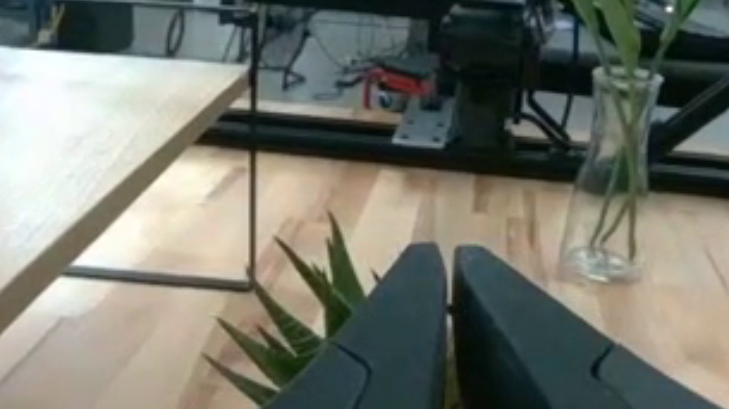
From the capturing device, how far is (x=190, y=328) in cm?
47.5

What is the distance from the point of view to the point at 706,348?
1.617 feet

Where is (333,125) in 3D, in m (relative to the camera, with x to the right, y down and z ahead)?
(-0.033, -0.084, 0.815)

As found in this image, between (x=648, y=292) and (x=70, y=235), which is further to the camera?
(x=648, y=292)

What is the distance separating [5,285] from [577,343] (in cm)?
16.6

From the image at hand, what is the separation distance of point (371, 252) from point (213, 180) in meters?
0.19

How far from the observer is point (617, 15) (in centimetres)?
49.5

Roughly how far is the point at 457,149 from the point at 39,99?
0.48 m

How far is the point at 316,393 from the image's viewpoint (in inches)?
2.62

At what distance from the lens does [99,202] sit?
0.25 meters

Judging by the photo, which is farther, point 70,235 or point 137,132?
point 137,132

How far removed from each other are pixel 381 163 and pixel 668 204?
0.28m

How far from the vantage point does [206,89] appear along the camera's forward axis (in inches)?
15.01

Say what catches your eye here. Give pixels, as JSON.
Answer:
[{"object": "clear glass vase", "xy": [610, 194]}]

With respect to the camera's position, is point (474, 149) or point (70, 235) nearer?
point (70, 235)

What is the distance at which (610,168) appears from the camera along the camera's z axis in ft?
1.82

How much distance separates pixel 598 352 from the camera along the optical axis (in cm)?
7.3

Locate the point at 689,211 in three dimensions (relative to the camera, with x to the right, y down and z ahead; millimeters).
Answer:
(296, 6, 701)
